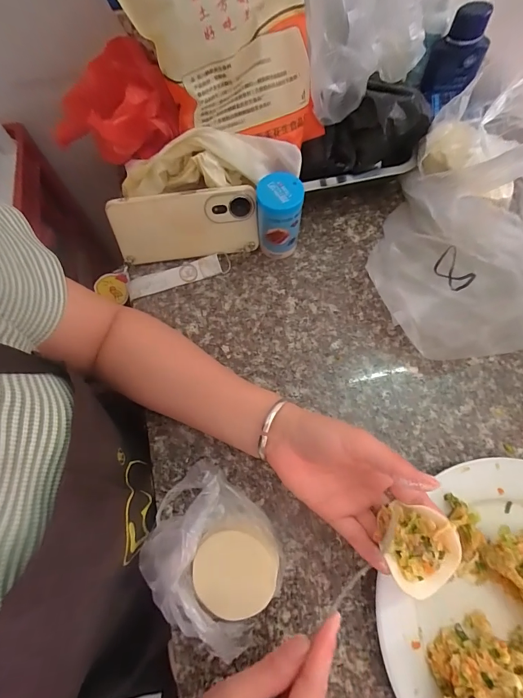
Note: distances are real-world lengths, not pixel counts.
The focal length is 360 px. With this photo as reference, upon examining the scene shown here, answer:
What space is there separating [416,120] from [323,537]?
45.1cm

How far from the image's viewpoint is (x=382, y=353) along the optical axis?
15.63 inches

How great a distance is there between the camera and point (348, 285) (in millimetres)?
428

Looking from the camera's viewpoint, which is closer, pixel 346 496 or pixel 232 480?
pixel 346 496

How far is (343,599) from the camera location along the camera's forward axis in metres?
0.32

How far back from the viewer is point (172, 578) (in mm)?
272

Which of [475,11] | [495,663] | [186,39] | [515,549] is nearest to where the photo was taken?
[495,663]

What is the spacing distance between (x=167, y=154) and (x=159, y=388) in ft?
0.83

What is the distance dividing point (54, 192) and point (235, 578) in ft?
2.13

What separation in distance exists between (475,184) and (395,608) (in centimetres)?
35.5

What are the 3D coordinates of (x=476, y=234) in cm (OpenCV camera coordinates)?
(18.5, -9.9, 30.7)

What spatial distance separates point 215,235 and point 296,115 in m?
0.16

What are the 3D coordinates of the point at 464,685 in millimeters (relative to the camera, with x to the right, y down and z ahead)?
(146, 242, 256)

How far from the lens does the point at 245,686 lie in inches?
8.81

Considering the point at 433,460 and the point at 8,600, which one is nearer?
the point at 8,600

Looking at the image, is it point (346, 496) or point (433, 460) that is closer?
point (346, 496)

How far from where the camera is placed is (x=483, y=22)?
16.65 inches

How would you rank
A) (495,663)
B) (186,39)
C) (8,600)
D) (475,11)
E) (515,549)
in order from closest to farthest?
(8,600), (495,663), (515,549), (186,39), (475,11)

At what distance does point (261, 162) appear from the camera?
39.2 centimetres

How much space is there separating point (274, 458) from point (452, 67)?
54.4 cm

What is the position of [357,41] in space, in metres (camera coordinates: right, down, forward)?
(0.085, -0.272, 0.315)

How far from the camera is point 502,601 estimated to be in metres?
0.30

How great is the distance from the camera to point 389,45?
0.37m
